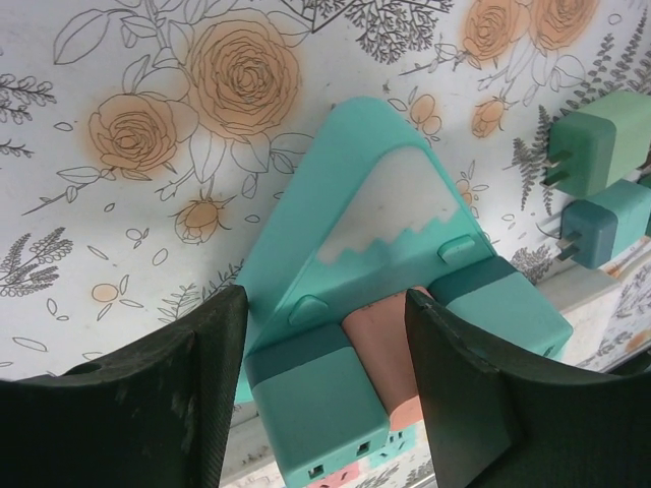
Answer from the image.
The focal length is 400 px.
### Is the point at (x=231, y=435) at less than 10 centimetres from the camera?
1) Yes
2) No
2

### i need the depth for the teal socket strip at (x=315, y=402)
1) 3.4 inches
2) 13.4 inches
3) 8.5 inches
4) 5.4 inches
4

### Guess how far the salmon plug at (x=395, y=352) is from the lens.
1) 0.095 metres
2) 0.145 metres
2

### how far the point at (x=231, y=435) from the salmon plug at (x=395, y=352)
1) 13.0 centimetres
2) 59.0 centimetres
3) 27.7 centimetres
1

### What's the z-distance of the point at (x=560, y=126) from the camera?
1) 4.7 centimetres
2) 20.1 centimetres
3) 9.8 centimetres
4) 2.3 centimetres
2

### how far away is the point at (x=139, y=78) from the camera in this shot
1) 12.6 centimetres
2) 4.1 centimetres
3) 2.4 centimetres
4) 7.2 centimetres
1

